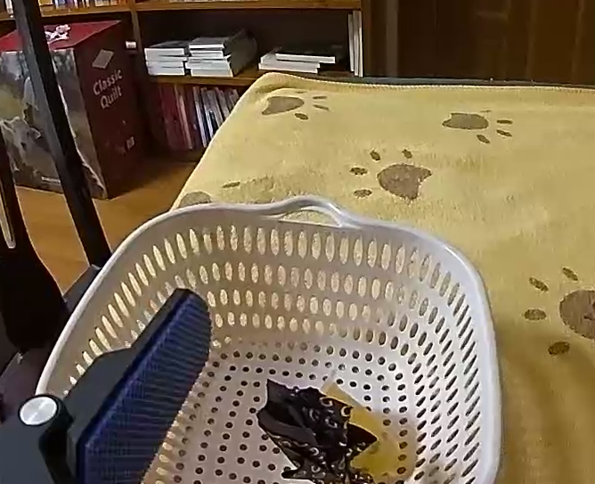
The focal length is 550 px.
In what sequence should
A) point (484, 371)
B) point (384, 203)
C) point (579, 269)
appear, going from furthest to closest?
point (384, 203) → point (579, 269) → point (484, 371)

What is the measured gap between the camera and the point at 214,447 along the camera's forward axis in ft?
0.809

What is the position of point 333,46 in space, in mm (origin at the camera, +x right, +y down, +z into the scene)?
(106, -630, 1706)

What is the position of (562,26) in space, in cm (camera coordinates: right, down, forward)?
(83.0, -67.6, 149.5)

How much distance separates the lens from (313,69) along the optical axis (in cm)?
168.2

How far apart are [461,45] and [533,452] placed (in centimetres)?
165.6

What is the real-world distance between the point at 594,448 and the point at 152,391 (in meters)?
0.220

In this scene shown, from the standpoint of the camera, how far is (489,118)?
1.540 feet

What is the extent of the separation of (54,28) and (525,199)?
184.7cm

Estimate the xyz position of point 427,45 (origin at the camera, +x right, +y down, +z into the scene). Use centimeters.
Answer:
(41.7, -64.7, 168.8)

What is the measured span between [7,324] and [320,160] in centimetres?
53.9

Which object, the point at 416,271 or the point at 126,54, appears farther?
the point at 126,54

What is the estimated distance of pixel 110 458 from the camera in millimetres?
81

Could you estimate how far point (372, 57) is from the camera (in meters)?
1.616

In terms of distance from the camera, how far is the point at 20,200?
6.197 ft

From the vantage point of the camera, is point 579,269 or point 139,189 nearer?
point 579,269

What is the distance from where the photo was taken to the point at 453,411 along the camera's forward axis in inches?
8.32

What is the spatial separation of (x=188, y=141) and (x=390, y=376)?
71.18 inches

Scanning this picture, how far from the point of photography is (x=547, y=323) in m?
0.289

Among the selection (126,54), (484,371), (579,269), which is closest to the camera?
(484,371)

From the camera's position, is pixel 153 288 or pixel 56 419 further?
pixel 153 288

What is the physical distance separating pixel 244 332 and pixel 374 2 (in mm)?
1464

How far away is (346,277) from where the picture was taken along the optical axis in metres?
0.278
